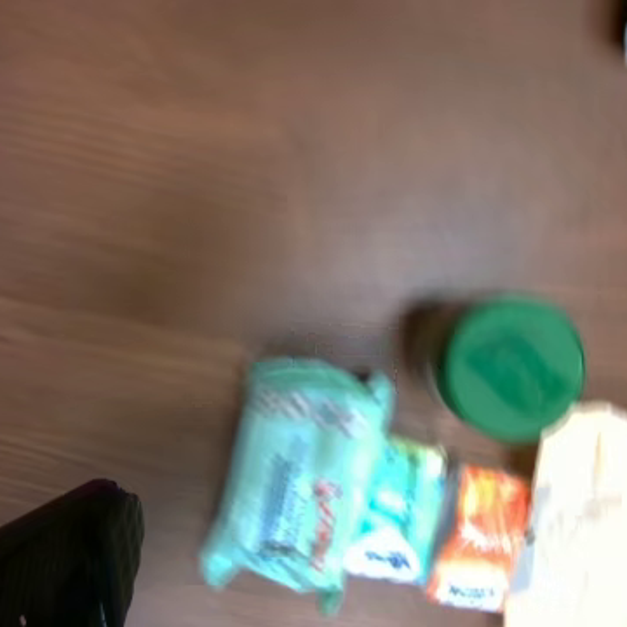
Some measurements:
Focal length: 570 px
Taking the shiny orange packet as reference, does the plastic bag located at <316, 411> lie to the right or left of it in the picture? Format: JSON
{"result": "left"}
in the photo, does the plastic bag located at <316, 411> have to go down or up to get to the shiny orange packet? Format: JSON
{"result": "down"}
